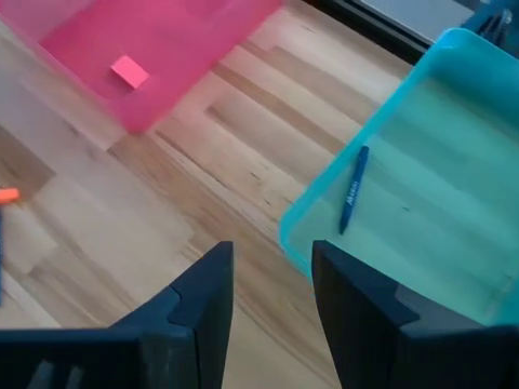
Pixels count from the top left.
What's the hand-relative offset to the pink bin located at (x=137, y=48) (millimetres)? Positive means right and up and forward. -128, 72, 314
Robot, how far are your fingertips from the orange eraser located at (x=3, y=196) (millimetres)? 308
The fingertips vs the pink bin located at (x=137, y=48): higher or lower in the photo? lower
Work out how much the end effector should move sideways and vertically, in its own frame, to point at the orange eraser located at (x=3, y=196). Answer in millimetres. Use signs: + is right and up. -229, -55
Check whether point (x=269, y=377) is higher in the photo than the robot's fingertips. no
